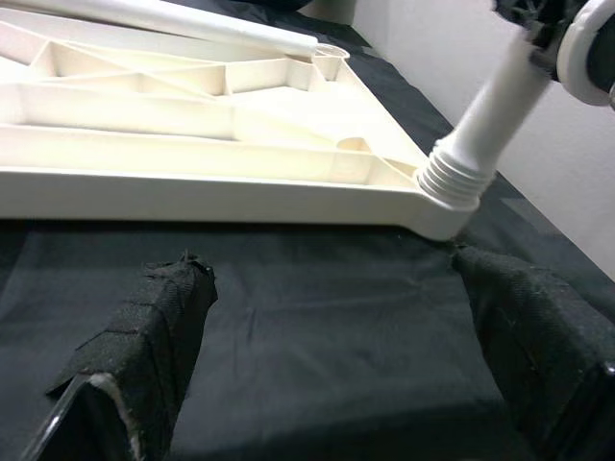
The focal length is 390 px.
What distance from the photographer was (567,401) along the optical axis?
0.063 meters

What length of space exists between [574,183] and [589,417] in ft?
1.479

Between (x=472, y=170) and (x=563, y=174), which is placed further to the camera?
(x=563, y=174)

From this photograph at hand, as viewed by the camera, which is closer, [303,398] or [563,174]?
[303,398]

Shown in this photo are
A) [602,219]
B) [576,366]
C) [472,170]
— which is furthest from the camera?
[602,219]

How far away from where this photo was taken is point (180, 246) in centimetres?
25.6

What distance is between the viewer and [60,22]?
0.400 meters

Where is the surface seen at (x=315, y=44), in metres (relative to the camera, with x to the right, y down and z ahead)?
(0.009, -0.235, 0.484)

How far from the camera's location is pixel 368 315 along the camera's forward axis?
0.250 metres

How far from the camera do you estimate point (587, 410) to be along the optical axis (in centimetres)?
6.1

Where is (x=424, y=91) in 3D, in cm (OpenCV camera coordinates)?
(19.7, -23.9, 65.9)

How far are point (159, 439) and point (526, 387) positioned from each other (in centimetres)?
6.9

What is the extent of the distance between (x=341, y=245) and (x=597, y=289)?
0.751ft

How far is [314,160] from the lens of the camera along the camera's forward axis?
0.307 m

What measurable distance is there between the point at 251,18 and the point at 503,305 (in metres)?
0.738

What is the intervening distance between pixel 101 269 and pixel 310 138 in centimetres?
20.3

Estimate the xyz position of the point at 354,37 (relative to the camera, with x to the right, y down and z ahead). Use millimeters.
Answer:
(94, -402, 799)

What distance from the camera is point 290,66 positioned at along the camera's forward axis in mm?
475

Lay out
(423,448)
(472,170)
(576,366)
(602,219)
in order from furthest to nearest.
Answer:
(602,219) → (472,170) → (423,448) → (576,366)

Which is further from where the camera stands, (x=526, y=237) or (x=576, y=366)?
(x=526, y=237)

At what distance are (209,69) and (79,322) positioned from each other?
0.958 feet

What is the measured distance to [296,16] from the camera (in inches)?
31.27

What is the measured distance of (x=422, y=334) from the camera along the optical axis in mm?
249
